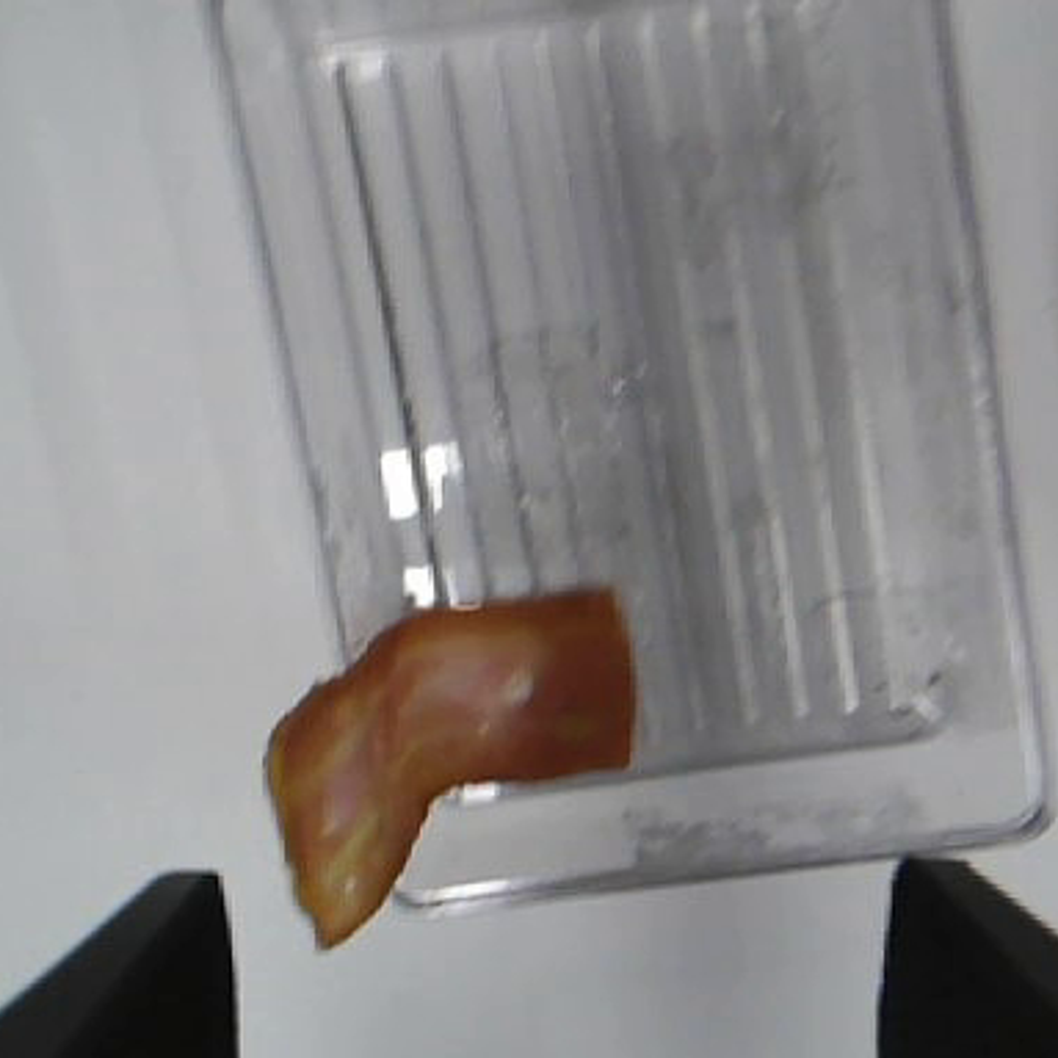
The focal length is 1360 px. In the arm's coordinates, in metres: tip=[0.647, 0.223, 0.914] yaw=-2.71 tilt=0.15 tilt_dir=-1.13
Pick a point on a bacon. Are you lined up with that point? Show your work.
Bacon: at (515, 689)
Where the gripper would land: (536, 568)
Error right in the image ≈ -0.005 m
Error up in the image ≈ -0.027 m
Image right, in the arm's axes = (cos(yaw), sin(yaw)) = (cos(-2.71), sin(-2.71)) = (-0.908, -0.418)
Image up, in the arm's axes = (-sin(yaw), cos(yaw)) = (0.418, -0.908)
Move = error right × image right + error up × image up = -0.005 × (-0.908, -0.418) + (-0.027) × (0.418, -0.908) = (-0.007, 0.027) m
Target = tip + move = (0.647, 0.223) + (-0.007, 0.027) = (0.640, 0.250) m
Length of the move = √((-0.007)² + 0.027²) = 0.028 m
Lined up (within 0.02 m)? 0.028 ≥ 0.02, so no
